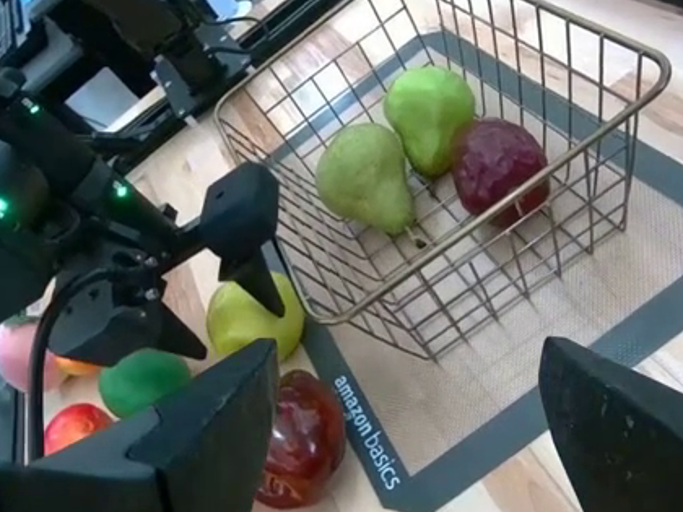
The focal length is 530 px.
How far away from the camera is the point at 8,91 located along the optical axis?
0.256 m

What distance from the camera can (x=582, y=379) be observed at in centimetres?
8.6

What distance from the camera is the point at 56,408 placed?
53.6 centimetres

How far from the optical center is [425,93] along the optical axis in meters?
0.426

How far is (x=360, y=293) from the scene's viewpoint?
1.398ft

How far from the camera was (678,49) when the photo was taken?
0.404m

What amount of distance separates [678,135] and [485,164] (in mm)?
143

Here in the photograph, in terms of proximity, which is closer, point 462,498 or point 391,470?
point 462,498

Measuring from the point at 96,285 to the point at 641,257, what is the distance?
32.1 cm

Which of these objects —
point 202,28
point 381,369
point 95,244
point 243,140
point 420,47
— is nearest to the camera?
point 95,244

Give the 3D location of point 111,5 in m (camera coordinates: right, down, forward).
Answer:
(-0.245, -0.267, 0.584)

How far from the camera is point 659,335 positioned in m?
0.296

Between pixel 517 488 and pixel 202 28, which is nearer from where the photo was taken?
pixel 517 488

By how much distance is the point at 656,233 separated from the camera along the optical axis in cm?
33.2

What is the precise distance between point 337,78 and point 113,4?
251 millimetres

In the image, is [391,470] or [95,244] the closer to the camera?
[95,244]

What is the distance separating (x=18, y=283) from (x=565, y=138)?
0.379 m

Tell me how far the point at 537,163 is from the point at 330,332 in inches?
7.78

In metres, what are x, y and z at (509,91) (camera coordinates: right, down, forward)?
(0.152, -0.147, 0.473)

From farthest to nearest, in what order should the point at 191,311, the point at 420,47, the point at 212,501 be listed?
the point at 420,47, the point at 191,311, the point at 212,501

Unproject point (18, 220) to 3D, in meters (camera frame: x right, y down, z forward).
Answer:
(-0.134, -0.015, 0.226)

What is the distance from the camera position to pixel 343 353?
0.400 metres

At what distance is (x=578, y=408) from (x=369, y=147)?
346mm
